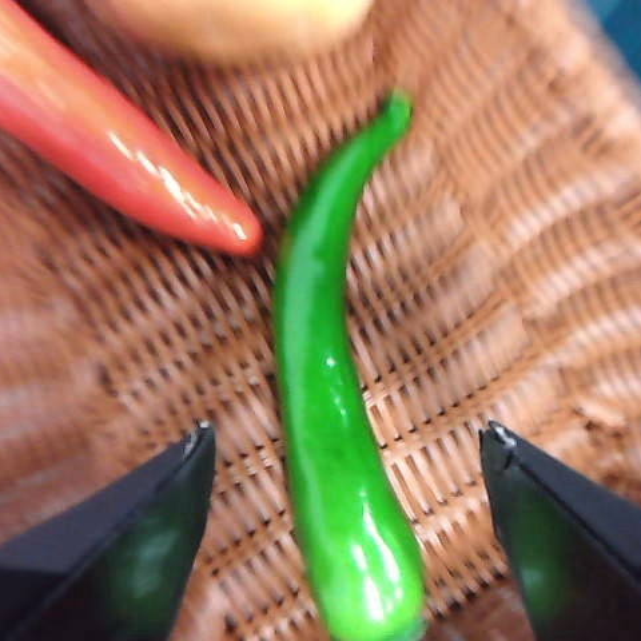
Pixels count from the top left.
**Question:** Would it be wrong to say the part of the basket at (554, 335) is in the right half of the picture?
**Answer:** no

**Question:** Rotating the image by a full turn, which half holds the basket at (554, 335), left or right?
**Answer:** right

